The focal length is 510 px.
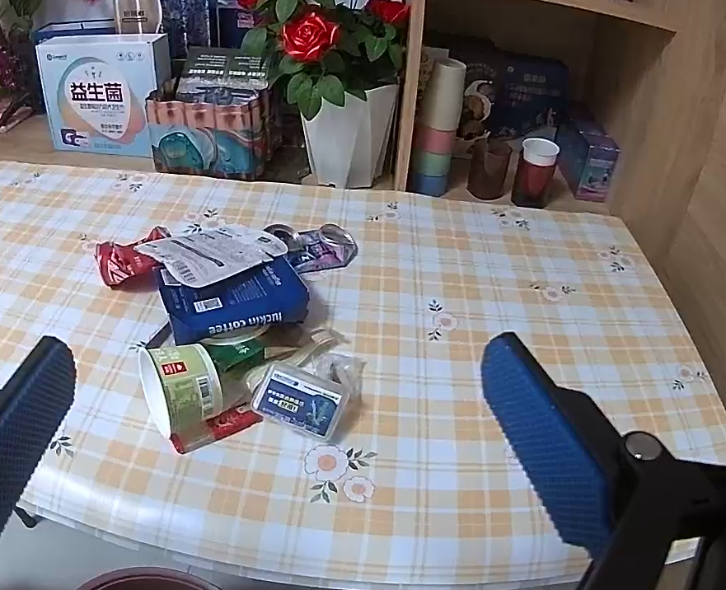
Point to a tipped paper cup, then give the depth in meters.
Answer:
(183,387), 0.405 meters

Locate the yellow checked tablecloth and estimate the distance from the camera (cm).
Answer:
(486,463), 45.9 cm

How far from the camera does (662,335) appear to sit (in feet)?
1.98

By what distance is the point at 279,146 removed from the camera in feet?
3.06

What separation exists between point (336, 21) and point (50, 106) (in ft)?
2.03

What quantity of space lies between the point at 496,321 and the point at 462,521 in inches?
10.39

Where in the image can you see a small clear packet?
(303, 400)

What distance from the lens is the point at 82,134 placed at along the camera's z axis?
34.31 inches

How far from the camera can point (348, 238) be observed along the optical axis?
69.5 cm

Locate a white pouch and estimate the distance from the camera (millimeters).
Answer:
[210,253], 546 millimeters

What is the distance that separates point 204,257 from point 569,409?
488mm

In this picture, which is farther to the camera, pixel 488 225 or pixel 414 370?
pixel 488 225

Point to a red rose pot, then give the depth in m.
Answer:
[346, 67], 0.706 m

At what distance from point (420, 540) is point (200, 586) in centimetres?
31.4

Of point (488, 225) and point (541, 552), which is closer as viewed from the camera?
point (541, 552)

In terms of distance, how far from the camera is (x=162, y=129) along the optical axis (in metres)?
0.78

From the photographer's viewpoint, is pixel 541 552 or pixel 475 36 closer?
pixel 541 552

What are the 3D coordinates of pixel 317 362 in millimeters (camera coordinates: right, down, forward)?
(-44, 69, 512)

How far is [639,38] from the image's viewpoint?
27.93 inches

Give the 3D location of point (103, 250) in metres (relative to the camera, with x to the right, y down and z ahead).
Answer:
(-0.307, -0.046, 0.548)

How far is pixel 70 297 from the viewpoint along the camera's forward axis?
0.55 m

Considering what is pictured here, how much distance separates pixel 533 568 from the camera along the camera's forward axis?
1.259 feet

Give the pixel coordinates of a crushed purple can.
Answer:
(321, 246)
